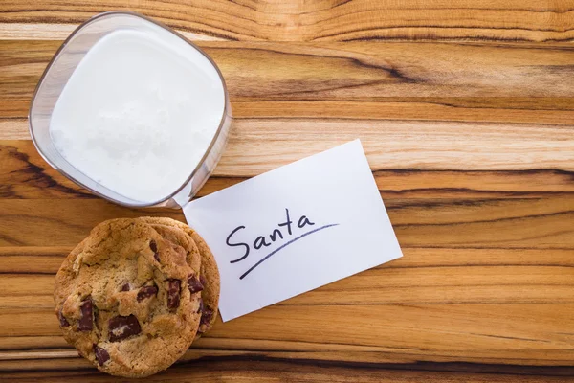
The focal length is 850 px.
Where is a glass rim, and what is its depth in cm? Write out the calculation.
Location: (169, 30)
Endpoints: (51, 60), (209, 152)
Size in pixels = √((209 - 51)² + (152 - 60)²) = 183 px
True size ≈ 8.1 cm
Distance from the camera = focal length · true size / size in pixels = 850 · 8.1 / 183 = 37.6 cm
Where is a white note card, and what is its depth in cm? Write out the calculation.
Location: (295, 228)
Endpoints: (216, 259), (379, 197)
Size in pixels = √((379 - 216)² + (259 - 197)²) = 174 px
True size ≈ 8.2 cm
Distance from the camera = focal length · true size / size in pixels = 850 · 8.2 / 174 = 40.1 cm
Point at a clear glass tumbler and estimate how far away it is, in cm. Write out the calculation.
Location: (66, 71)
Endpoints: (56, 52), (200, 188)
Size in pixels = √((200 - 56)² + (188 - 52)²) = 198 px
True size ≈ 8.6 cm
Distance from the camera = focal length · true size / size in pixels = 850 · 8.6 / 198 = 36.9 cm
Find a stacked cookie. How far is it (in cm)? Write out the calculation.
Location: (138, 294)
Endpoints: (67, 340), (207, 246)
Size in pixels = √((207 - 67)² + (340 - 246)²) = 169 px
True size ≈ 7.3 cm
Distance from the camera = focal length · true size / size in pixels = 850 · 7.3 / 169 = 36.7 cm
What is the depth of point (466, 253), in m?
0.403
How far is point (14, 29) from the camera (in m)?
0.404
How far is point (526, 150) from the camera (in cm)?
40.7
